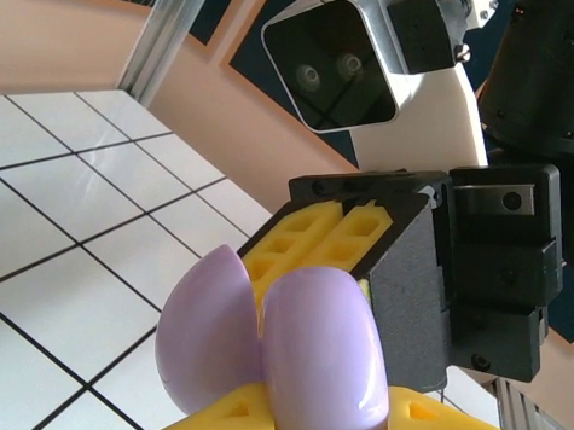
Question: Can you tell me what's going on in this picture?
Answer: A gripper with yellow fingers holds a rounded lavender object above a white tiled surface, with black and white robotic equipment beside it.

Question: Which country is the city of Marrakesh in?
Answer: Morocco

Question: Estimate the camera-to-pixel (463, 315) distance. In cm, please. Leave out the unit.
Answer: 15

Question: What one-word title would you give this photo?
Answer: Grasp

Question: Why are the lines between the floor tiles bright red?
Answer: They're not red; they're dark, nearly black.

